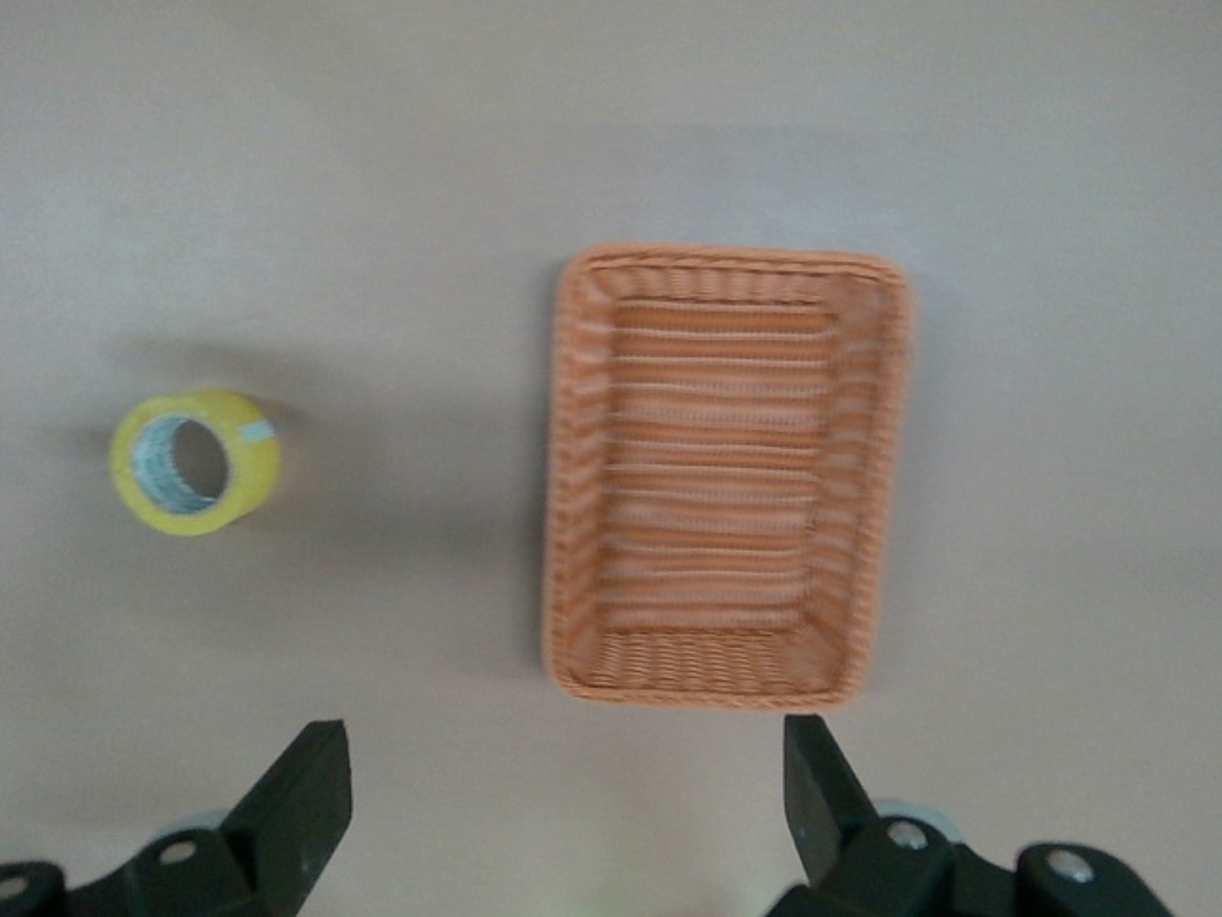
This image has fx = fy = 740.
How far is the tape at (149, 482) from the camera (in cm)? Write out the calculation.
True span ≈ 10.7 cm
Edge pixels: (185, 393), (206, 531)
Span in pixels = sqrt((206 - 185)^2 + (531 - 393)^2) = 140 px
Distance = focal length * true span / span in pixels = 740 * 10.7 / 140 = 56.6 cm
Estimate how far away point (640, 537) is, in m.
0.60
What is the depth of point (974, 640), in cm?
61.6
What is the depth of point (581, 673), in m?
0.58
